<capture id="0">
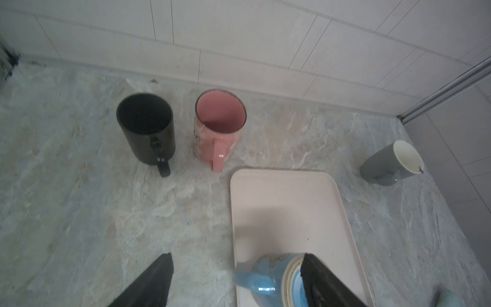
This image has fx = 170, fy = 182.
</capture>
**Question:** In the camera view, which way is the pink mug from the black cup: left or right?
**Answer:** right

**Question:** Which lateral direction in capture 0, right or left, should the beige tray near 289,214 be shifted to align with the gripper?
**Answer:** left

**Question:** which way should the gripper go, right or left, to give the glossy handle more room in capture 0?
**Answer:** left

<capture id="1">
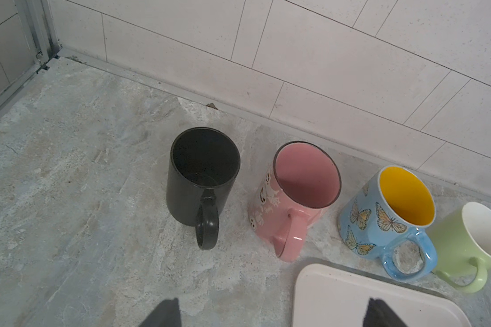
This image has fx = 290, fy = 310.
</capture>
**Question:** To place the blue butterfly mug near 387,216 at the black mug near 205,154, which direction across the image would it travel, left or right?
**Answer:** left

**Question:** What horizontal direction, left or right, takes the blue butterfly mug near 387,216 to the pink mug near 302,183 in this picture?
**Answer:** left

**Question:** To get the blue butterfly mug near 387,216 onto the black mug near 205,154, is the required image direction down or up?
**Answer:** up

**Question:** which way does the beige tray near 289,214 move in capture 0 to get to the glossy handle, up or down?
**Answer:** down

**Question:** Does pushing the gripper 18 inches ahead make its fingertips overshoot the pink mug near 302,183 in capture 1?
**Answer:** yes

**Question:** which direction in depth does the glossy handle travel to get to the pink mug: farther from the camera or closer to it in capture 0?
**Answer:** farther

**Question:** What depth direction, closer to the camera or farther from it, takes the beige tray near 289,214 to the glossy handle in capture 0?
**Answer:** closer

